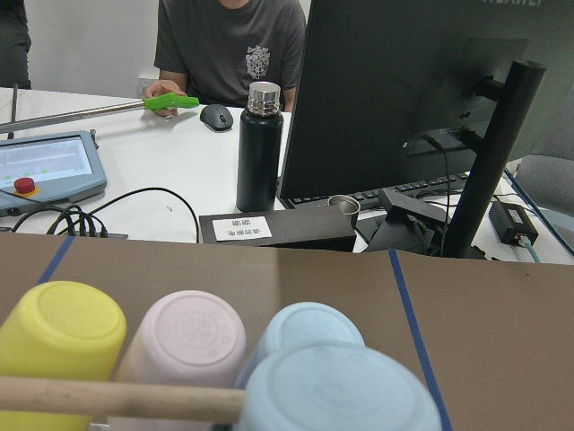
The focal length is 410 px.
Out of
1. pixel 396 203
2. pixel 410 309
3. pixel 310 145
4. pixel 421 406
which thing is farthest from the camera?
pixel 396 203

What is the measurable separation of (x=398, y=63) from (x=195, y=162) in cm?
51.0

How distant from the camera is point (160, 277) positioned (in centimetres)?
46.2

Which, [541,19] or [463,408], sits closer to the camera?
[463,408]

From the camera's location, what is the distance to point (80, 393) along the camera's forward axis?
0.176 m

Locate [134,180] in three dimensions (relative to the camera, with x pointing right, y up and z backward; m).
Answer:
(-0.293, 0.063, -0.792)

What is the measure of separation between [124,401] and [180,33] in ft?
4.147

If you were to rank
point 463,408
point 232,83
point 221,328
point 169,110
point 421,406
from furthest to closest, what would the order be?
1. point 232,83
2. point 169,110
3. point 463,408
4. point 221,328
5. point 421,406

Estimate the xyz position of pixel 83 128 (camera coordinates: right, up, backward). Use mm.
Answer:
(-460, 192, -933)

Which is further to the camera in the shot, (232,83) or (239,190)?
(232,83)

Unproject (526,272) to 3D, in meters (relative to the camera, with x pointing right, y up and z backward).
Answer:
(0.311, -0.076, -0.539)

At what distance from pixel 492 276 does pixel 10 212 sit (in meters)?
0.721

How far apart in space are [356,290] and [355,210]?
0.262m

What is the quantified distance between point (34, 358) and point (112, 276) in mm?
259

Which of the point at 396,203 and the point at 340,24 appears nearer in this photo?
the point at 340,24

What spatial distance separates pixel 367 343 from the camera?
0.422 meters

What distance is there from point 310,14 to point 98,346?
357 mm

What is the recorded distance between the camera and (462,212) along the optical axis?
605mm

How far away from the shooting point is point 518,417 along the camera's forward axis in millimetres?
374

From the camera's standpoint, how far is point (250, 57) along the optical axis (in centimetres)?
127.5

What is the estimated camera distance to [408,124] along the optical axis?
553 mm

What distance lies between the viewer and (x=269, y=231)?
24.02 inches

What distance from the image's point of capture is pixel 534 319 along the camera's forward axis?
18.68 inches
